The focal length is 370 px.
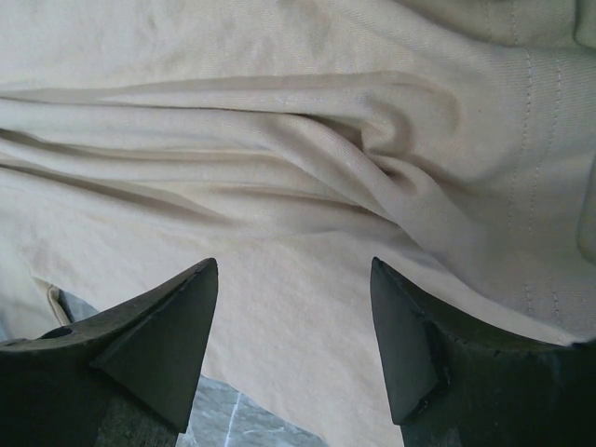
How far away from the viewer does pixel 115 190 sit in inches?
9.68

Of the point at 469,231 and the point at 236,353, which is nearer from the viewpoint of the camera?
the point at 469,231

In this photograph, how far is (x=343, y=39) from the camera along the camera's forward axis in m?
0.14

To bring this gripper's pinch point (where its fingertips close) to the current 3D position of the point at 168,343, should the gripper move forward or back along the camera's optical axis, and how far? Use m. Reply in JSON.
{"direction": "back", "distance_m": 0.053}

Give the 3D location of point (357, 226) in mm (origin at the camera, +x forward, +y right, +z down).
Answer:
(167, 23, 2)

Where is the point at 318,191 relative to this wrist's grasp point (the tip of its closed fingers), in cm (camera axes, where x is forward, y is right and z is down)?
(2.1, 1.2, -3.2)

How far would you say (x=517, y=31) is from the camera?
115mm

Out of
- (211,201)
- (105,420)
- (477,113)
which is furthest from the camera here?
(211,201)

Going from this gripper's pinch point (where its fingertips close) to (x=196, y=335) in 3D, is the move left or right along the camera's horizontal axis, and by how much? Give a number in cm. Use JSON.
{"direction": "left", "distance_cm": 3.1}

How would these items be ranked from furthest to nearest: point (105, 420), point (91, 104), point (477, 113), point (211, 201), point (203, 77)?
point (91, 104)
point (211, 201)
point (203, 77)
point (477, 113)
point (105, 420)

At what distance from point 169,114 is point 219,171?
41 mm

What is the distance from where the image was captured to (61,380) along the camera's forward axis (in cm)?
5.6

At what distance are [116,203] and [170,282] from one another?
16.2cm

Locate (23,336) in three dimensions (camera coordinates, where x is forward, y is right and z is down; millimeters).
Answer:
(437, -341, 139)

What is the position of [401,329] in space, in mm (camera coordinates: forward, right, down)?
(98, 26, 29)

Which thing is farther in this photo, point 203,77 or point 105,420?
point 203,77

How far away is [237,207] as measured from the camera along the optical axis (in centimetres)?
19.7

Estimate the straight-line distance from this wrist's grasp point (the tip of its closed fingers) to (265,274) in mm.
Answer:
59

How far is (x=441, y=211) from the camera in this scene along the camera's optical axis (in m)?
0.14

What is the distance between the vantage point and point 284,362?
8.83 inches

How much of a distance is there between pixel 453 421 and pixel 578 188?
9.8 centimetres

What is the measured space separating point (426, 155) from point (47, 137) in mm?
259

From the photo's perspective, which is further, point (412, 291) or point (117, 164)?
point (117, 164)

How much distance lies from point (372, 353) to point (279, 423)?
0.348 ft

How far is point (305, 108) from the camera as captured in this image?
158 millimetres

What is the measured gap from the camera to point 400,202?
13.6 cm

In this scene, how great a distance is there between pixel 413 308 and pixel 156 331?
0.06 meters
